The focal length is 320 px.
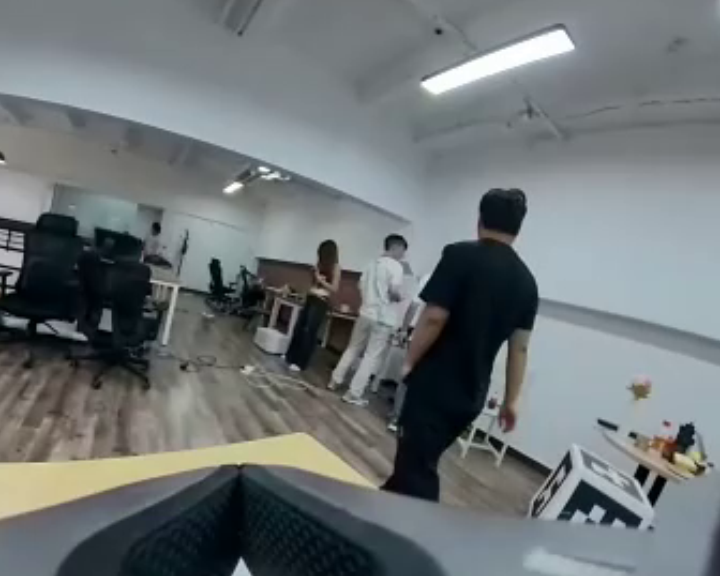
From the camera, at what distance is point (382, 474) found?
2037mm

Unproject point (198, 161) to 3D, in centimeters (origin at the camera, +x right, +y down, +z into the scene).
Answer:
(-262.4, -225.0, 487.4)

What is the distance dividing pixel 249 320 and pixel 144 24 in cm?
489.7

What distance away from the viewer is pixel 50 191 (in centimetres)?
369.3

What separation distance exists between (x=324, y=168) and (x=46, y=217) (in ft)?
9.43

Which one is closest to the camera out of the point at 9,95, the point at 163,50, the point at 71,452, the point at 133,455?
the point at 71,452

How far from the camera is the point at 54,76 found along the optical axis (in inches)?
69.21

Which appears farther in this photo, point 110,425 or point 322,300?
point 322,300

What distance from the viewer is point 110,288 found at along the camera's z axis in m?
1.59

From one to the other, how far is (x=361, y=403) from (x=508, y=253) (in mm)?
2549

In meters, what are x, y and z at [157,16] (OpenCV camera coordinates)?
(-1.724, -2.799, 2.257)

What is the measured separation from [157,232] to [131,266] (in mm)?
3601

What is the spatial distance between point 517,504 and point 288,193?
18.077ft

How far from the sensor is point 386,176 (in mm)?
4158

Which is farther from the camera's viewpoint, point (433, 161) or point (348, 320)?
point (348, 320)

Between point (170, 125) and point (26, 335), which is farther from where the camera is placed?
point (170, 125)

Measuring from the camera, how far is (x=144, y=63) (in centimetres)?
227.8

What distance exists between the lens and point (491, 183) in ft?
12.94

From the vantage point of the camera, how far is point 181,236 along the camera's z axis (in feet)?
15.84

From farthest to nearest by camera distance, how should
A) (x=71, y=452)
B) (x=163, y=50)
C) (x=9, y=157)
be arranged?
(x=9, y=157), (x=163, y=50), (x=71, y=452)

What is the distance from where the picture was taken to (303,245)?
5813mm

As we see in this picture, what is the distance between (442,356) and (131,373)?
7.531 feet

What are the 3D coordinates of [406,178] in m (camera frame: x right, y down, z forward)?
(0.644, -1.432, 4.372)
